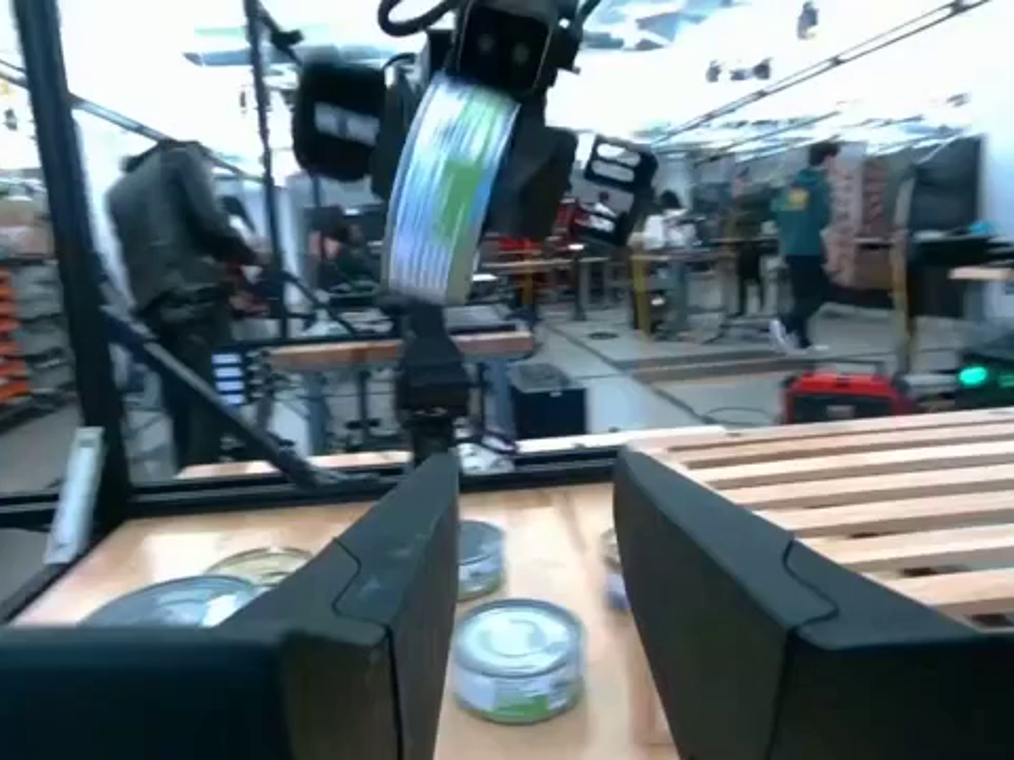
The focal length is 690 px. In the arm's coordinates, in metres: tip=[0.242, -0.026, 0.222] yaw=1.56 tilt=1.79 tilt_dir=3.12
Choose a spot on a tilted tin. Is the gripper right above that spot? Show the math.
Tilted tin: at (455, 180)
Where the gripper would land: below the image
Error right in the image ≈ -0.009 m
Error up in the image ≈ 0.192 m
Image right, in the arm's axes = (cos(yaw), sin(yaw)) = (cos(1.56), sin(1.56)) = (0.011, 1.000)
Image up, in the arm's axes = (-sin(yaw), cos(yaw)) = (-1.000, 0.011)
Move = error right × image right + error up × image up = -0.009 × (0.011, 1.000) + 0.192 × (-1.000, 0.011) = (-0.192, -0.007) m
Target = tip + move = (0.242, -0.026) + (-0.192, -0.007) = (0.050, -0.033) m
Distance to move = √((-0.192)² + (-0.007)²) = 0.192 m
Lined up (within 0.02 m)? 0.192 ≥ 0.02, so no
